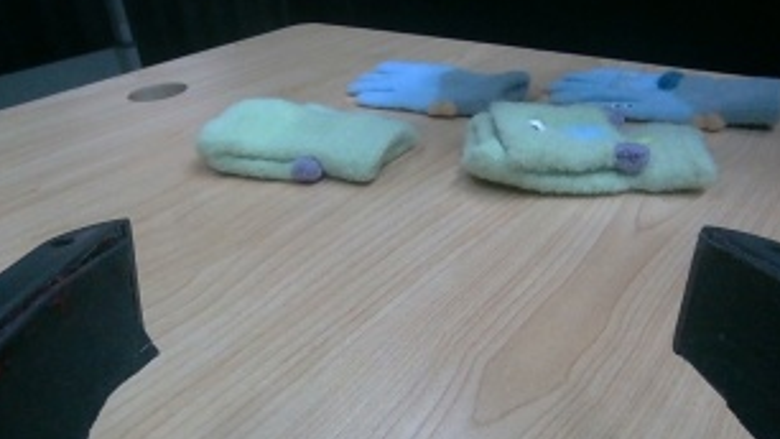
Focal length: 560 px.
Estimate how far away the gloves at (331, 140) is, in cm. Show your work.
Actual span ≈ 12.2 cm
Endpoints: (197, 136), (414, 143)
Span in pixels = √((414 − 197)² + (143 − 136)²) = 217 px
Distance from the camera = focal length × actual span ÷ span in pixels = 560 × 12.2 ÷ 217 = 31.5 cm
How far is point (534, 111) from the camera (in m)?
0.286
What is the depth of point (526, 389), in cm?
16.8
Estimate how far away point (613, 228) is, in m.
0.238
